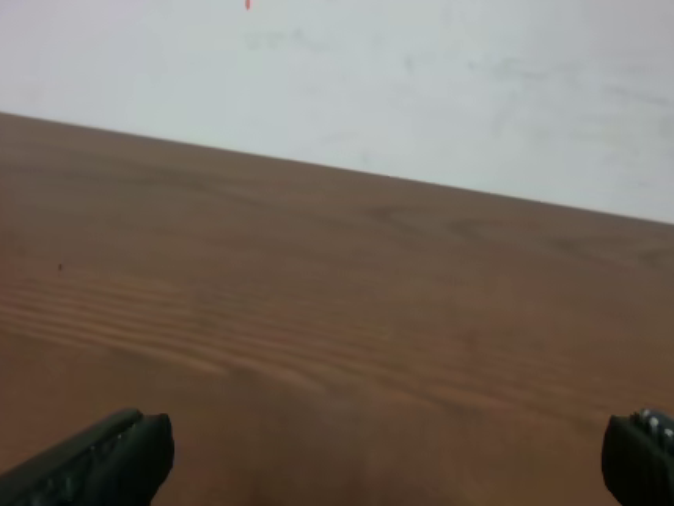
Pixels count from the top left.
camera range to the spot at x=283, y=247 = 45.7 cm
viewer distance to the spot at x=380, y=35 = 53.4 cm
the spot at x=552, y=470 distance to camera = 27.9 cm
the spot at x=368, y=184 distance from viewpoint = 58.6 cm
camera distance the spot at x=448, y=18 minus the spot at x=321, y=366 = 17.8 cm
